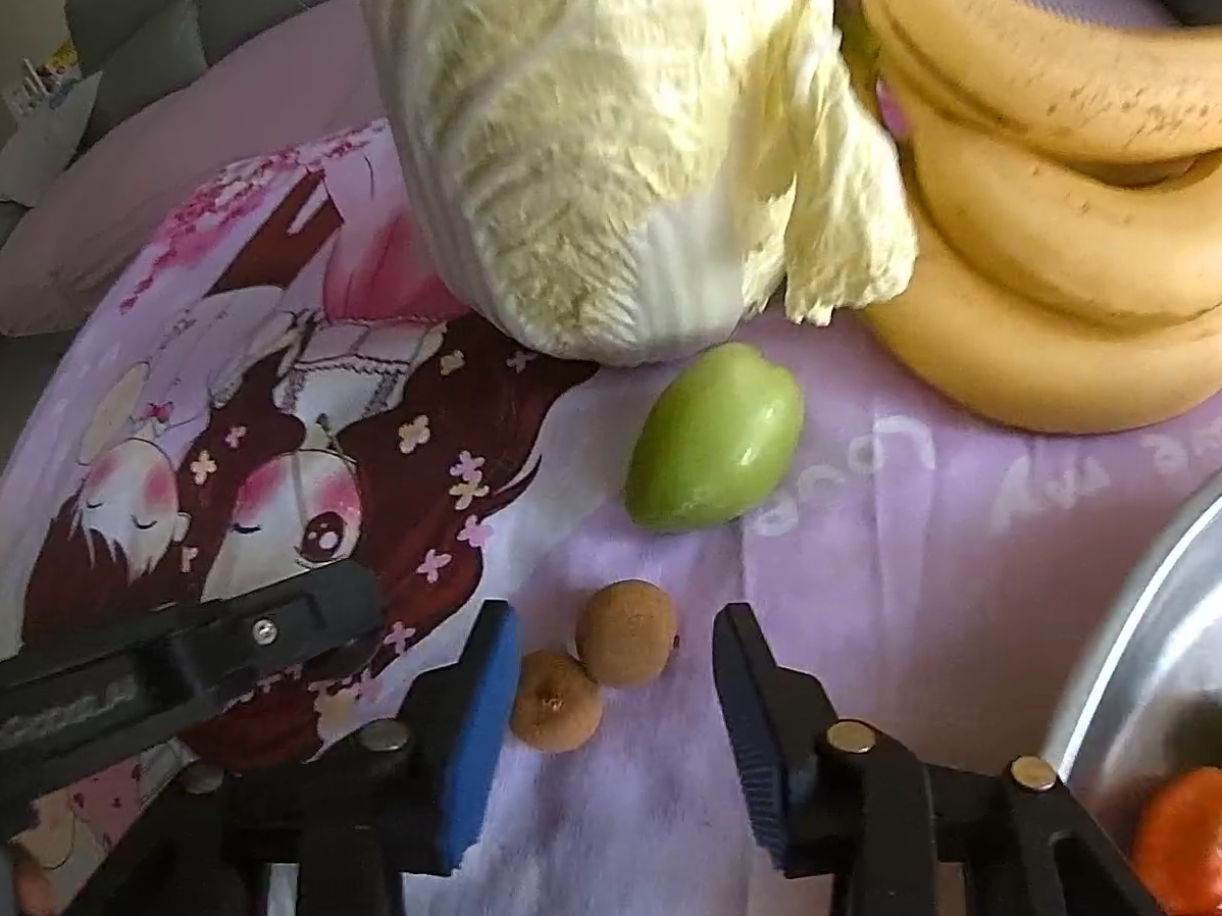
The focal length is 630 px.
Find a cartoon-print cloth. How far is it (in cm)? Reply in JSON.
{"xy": [277, 399], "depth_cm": 23.4}
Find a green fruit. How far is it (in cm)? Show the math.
Position in the image: (719, 436)
Edges: (658, 530), (769, 363)
Size in pixels = √((769 − 658)² + (530 − 363)²) = 201 px
Physical size ≈ 5.0 cm
Distance from the camera = focal length × physical size ÷ size in pixels = 630 × 5.0 ÷ 201 = 15.7 cm
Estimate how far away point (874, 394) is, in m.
0.168
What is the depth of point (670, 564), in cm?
16.4
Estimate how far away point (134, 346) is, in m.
0.299
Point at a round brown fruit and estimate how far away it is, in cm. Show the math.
Position in the image: (628, 624)
Edges: (626, 580), (626, 688)
Size in pixels = 688 − 580 = 108 px
Physical size ≈ 2.6 cm
Distance from the camera = focal length × physical size ÷ size in pixels = 630 × 2.6 ÷ 108 = 15.2 cm
